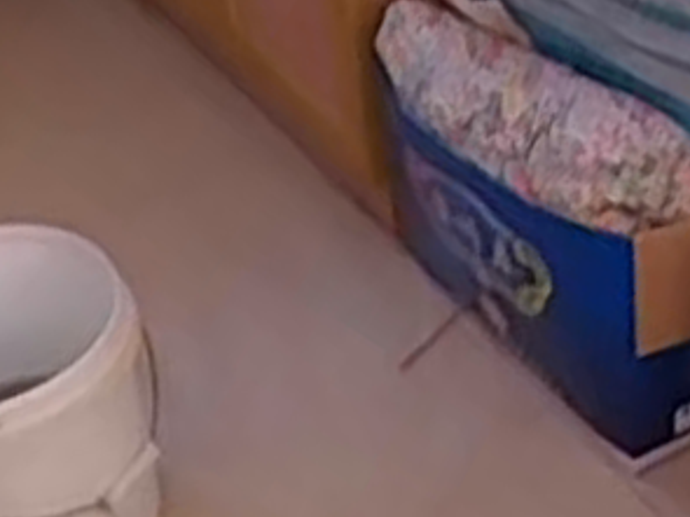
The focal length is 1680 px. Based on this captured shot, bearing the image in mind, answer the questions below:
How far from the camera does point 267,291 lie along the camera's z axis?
5.816ft

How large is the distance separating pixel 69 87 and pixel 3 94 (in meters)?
0.092

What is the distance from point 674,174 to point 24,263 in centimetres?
55.9

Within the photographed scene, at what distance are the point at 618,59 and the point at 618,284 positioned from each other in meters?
0.186

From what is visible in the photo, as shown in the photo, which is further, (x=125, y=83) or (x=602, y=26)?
(x=125, y=83)

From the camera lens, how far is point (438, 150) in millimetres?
1480

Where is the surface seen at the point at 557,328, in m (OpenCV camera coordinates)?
(0.186, 0.061, 1.463)

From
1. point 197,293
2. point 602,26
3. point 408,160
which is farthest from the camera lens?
point 197,293

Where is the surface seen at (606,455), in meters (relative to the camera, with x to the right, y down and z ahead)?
(0.231, 0.173, 1.479)

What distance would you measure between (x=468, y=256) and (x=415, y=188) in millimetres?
104

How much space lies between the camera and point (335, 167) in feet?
5.897

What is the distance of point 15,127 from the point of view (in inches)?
83.39

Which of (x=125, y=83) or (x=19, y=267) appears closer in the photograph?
(x=19, y=267)

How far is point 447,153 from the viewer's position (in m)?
1.464

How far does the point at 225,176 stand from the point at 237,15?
18.3 centimetres

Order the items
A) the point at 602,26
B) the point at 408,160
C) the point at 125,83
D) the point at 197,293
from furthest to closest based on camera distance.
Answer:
the point at 125,83, the point at 197,293, the point at 408,160, the point at 602,26

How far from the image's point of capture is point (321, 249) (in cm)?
176.4

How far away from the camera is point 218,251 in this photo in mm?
1828

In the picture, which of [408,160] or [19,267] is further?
[408,160]

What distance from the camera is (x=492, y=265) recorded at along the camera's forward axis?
1.508 metres

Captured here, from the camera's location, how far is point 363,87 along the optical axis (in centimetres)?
169.4

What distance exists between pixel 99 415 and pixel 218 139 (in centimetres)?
60.8

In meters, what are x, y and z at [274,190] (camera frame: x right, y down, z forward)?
(-0.076, -0.074, 1.834)
